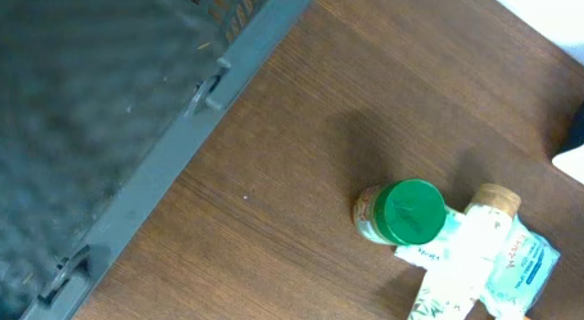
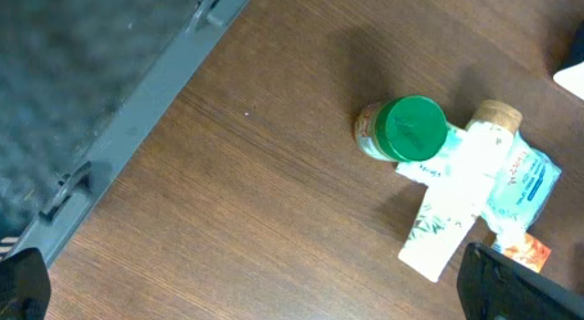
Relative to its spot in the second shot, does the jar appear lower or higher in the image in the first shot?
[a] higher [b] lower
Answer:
b
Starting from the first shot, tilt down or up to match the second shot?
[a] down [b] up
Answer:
a
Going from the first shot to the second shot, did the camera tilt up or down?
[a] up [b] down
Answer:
b
